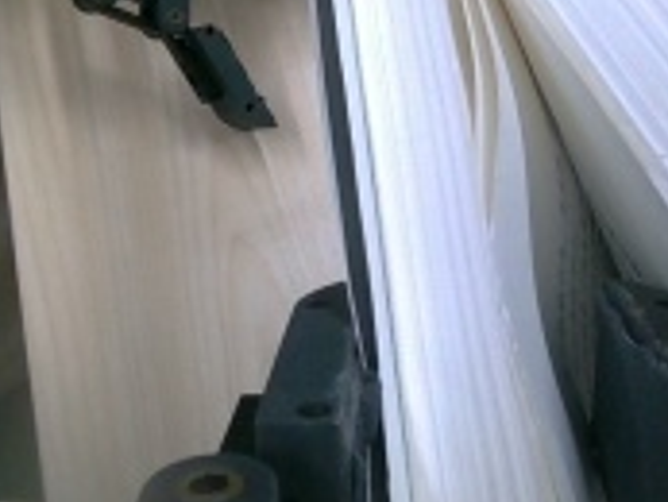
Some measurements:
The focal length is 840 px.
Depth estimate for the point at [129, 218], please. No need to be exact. 29 cm.
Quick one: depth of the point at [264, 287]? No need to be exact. 28 cm.
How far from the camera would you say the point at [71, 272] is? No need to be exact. 28 cm.
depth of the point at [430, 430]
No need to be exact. 9 cm.
